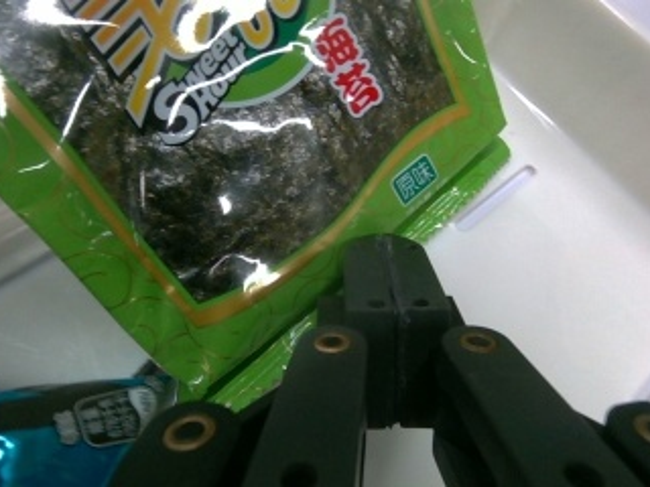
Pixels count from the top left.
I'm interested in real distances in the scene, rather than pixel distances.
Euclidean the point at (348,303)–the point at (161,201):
38 mm.
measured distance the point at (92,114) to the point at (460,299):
94 mm.
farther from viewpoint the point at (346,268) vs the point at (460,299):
The point at (460,299).
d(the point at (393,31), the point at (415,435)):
94 mm.
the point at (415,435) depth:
105 mm.
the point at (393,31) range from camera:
97 mm.
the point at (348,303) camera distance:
73 mm.
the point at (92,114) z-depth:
73 mm.
